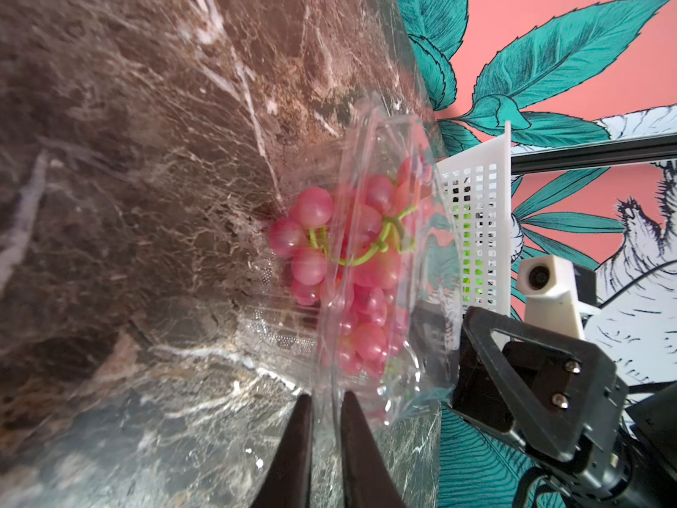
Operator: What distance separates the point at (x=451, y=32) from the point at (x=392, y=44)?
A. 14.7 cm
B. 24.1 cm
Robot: A
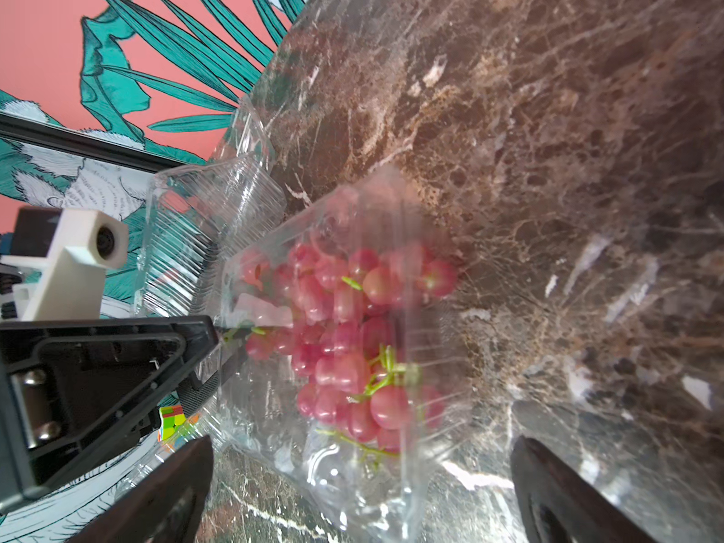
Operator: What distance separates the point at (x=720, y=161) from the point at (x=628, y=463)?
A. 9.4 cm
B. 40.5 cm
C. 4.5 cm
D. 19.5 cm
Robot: A
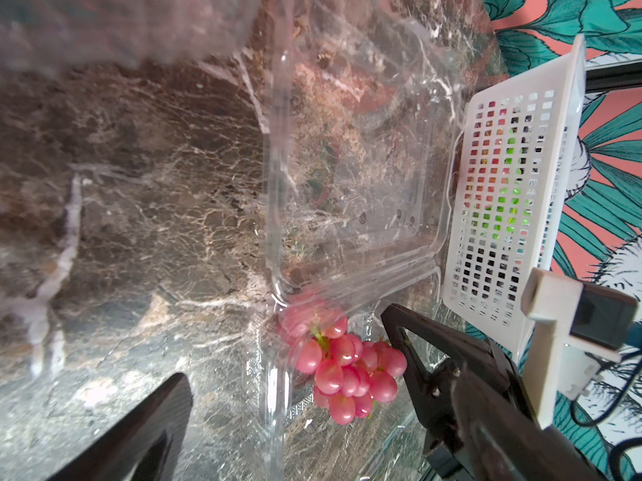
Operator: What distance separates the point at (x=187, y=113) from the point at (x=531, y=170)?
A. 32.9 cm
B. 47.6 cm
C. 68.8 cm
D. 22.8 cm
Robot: A
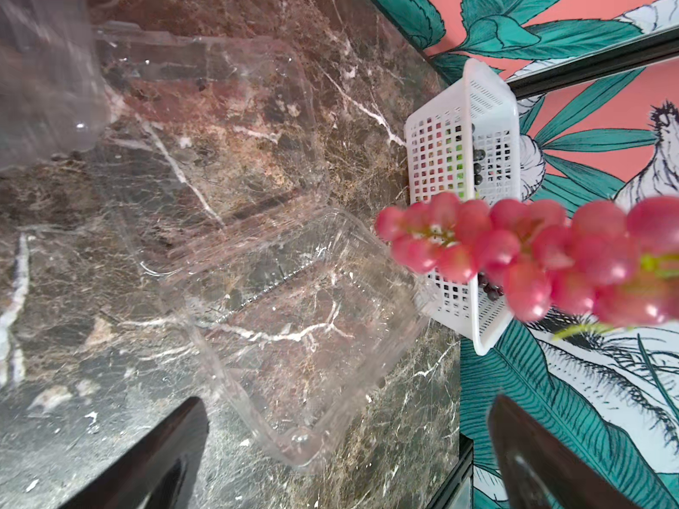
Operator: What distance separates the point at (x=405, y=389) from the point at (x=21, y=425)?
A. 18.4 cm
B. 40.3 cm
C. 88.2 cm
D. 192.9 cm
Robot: B
